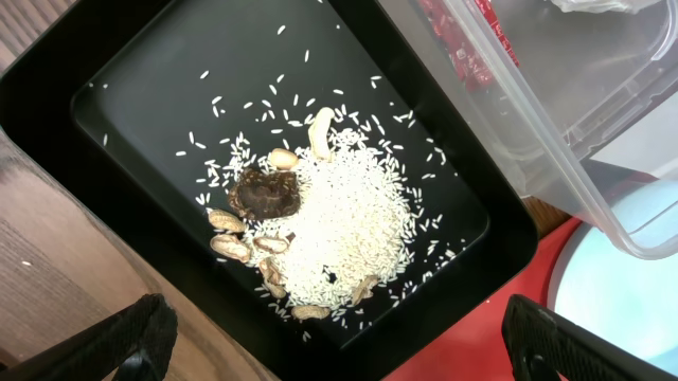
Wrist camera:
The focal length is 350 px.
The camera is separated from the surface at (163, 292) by 24.0 centimeters.
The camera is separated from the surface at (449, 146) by 22.7 centimeters.
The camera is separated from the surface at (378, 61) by 21.3 centimeters.
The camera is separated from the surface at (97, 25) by 17.6 centimeters.
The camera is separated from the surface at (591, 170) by 20.8 centimeters.
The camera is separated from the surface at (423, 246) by 24.7 centimeters.
